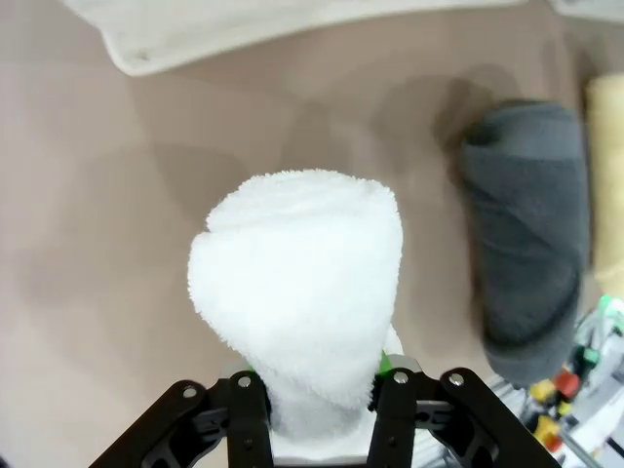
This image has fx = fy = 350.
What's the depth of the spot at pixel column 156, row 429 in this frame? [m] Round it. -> Roughly 0.08 m from the viewpoint.
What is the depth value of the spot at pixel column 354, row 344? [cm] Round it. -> About 10 cm.
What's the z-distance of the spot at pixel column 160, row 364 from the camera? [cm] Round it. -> About 21 cm.
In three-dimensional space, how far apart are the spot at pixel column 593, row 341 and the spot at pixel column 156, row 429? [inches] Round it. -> ~31 in
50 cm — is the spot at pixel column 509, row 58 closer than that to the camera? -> Yes
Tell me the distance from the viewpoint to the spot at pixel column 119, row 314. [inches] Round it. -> Looks like 8 in.
